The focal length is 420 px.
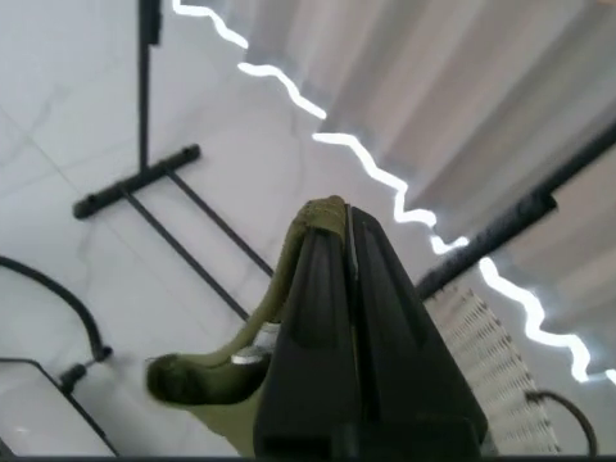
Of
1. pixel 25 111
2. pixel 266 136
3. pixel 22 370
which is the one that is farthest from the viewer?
pixel 266 136

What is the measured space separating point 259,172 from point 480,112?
685 mm

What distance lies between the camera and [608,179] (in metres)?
1.04

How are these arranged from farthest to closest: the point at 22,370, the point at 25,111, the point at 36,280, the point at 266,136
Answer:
the point at 266,136
the point at 25,111
the point at 36,280
the point at 22,370

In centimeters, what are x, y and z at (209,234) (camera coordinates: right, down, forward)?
(-27.7, 0.9, 117.2)

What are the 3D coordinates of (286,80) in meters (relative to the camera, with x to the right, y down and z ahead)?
(-0.079, -0.582, 1.587)

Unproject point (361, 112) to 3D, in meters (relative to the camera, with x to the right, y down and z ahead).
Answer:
(0.188, -0.415, 1.437)

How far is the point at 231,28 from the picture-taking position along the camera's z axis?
1622mm

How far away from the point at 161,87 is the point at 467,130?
1.01 metres

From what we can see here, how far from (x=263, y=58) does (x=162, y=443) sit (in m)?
1.32

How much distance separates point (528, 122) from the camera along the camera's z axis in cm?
108.4

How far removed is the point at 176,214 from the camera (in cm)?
117.0

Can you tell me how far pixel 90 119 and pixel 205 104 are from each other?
0.37m

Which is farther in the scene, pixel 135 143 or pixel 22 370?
pixel 135 143

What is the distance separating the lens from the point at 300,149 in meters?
1.47

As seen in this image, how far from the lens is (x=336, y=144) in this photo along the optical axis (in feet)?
5.07

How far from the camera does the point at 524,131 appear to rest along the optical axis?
3.621 ft

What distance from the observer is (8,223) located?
1.01m

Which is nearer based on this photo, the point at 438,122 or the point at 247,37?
the point at 438,122

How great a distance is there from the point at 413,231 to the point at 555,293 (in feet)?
1.61

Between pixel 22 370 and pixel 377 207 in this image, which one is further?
pixel 377 207

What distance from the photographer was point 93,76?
1.33m

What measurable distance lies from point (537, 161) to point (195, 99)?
3.576 feet
